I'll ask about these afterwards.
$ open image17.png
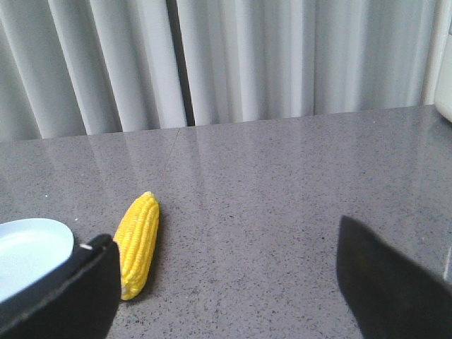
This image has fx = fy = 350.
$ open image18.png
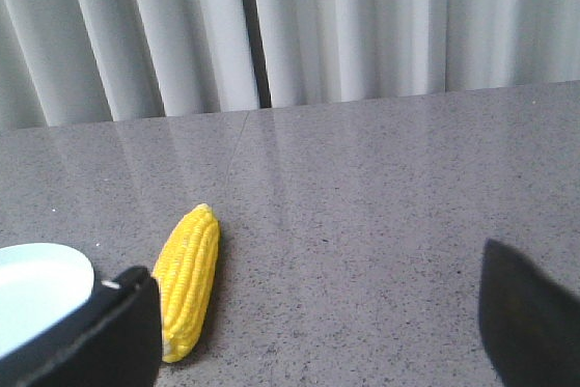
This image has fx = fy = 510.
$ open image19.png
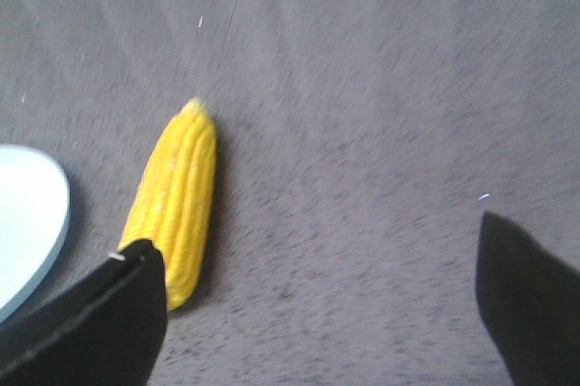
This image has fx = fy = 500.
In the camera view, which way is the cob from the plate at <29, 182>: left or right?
right
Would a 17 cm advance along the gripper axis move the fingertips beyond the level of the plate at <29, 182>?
no
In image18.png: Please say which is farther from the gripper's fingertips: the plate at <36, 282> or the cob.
the plate
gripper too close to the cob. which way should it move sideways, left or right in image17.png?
right
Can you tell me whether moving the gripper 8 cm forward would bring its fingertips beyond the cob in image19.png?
no
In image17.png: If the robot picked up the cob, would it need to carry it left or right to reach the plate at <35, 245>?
left
